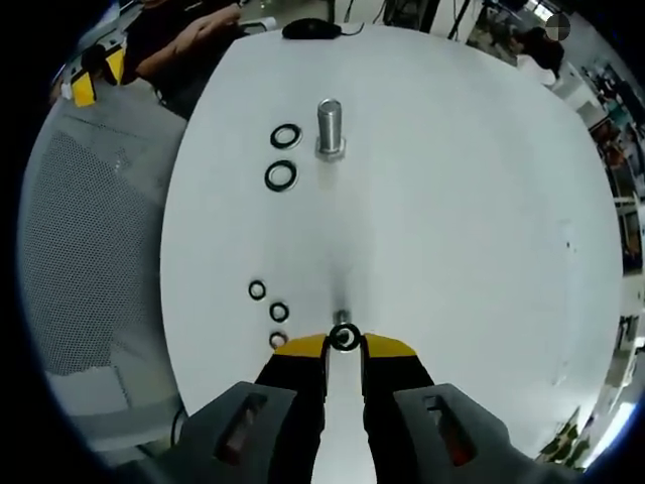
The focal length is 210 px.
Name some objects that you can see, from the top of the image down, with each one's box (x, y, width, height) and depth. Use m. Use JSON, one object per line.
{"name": "silver metal bolt", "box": [316, 99, 29, 62], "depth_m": 0.186}
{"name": "silver metal bolt", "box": [334, 310, 18, 16], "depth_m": 0.185}

